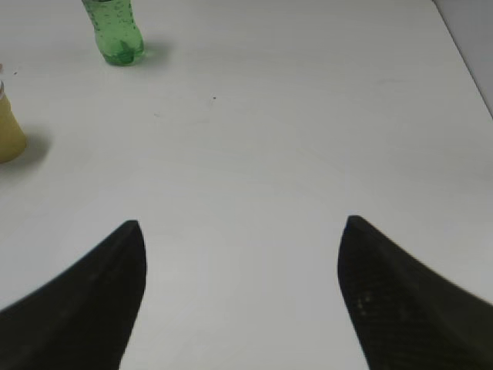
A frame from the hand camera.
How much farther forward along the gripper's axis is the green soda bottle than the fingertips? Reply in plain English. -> The axial distance from the jaws to the green soda bottle is 0.411 m.
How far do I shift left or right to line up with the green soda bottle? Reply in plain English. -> The lateral offset of the green soda bottle from the gripper fingertips is 0.150 m to the left.
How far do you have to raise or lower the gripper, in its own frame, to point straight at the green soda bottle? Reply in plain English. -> From the hand camera's perspective, the green soda bottle is offset from the gripper centerline by 0.027 m up.
